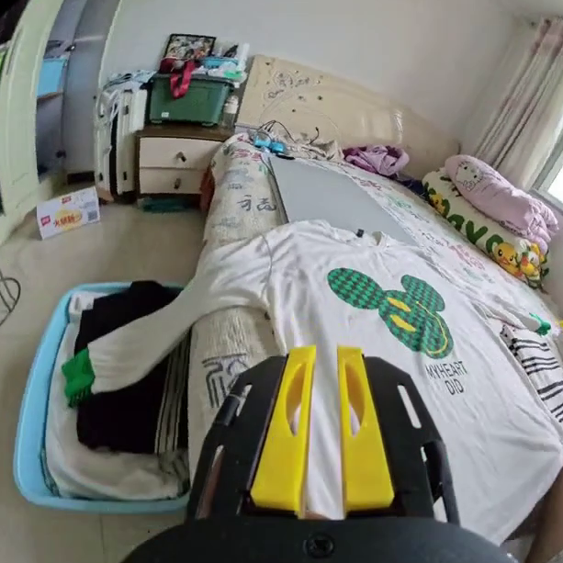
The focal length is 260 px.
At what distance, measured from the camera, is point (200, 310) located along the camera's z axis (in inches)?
17.53

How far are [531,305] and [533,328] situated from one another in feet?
1.54

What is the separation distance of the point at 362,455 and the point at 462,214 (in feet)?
6.66

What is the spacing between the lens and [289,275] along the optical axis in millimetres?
532

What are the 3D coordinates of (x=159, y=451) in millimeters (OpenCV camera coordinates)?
(-281, 340, 444)

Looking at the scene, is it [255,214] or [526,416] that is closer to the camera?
[526,416]

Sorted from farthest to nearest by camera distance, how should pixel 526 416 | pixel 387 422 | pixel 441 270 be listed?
pixel 441 270, pixel 526 416, pixel 387 422

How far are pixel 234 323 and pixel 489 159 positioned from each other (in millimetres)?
2884

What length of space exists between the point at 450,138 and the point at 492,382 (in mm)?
2961

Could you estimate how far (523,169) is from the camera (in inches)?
60.68

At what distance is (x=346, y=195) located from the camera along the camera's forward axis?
1.18 m

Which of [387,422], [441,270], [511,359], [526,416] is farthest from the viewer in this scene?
[441,270]

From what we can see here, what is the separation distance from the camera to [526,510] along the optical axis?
0.18 metres

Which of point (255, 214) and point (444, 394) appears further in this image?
point (255, 214)

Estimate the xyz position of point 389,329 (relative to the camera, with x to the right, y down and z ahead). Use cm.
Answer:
(20.6, 8.6, 45.4)

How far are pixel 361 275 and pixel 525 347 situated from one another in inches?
22.50

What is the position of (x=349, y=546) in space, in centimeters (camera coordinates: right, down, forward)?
(1.2, 5.3, 3.2)

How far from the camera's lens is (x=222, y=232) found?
2.273 ft

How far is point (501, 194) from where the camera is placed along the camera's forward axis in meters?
1.29

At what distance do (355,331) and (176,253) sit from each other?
1.33 meters

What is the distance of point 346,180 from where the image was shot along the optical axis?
1474 millimetres

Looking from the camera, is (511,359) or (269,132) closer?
(511,359)

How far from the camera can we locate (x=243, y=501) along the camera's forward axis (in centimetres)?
5.1
